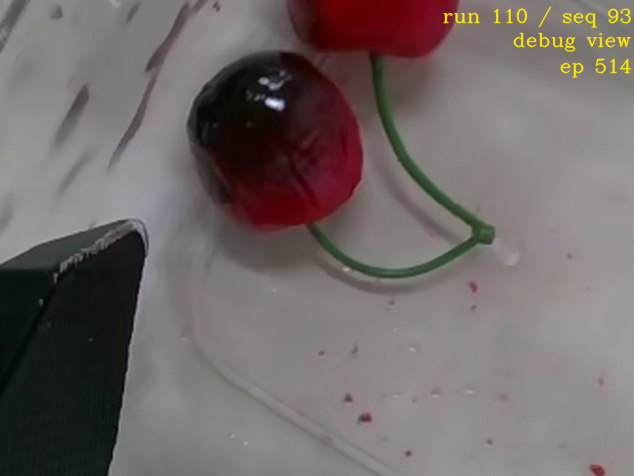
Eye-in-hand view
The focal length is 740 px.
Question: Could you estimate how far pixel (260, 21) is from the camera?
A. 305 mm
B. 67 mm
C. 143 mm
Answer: C

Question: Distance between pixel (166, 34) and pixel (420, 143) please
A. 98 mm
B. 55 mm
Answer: B

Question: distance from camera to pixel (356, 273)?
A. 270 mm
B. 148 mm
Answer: B

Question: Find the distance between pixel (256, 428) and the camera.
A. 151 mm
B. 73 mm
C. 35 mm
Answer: A

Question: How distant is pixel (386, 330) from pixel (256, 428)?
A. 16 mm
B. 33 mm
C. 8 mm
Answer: B

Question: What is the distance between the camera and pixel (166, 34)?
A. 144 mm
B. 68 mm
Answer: A

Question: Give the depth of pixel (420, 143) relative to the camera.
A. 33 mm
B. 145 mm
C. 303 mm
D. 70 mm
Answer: B

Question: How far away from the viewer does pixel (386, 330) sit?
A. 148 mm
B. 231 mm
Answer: A

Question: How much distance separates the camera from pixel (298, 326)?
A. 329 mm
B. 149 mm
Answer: B

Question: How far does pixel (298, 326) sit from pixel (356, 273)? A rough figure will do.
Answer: 16 mm.

